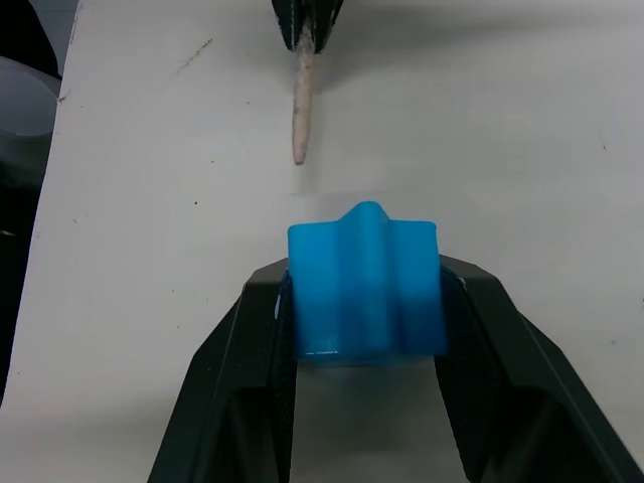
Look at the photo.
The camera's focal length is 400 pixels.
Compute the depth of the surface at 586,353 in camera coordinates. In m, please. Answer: 0.10 m
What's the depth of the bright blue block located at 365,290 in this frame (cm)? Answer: 7 cm
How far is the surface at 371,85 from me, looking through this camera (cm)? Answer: 13 cm
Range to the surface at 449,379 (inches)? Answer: 3 in
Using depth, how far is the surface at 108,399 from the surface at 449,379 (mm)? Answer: 77 mm
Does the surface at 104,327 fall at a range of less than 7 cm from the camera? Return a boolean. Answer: False
